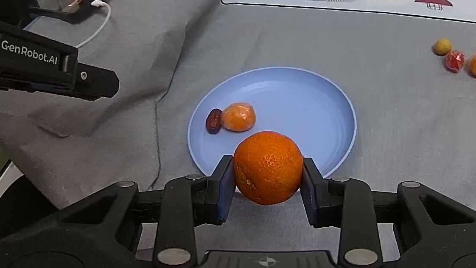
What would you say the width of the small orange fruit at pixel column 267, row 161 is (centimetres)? 2.8
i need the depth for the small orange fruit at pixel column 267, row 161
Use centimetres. 12.5
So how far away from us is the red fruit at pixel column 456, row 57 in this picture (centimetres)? 40.7
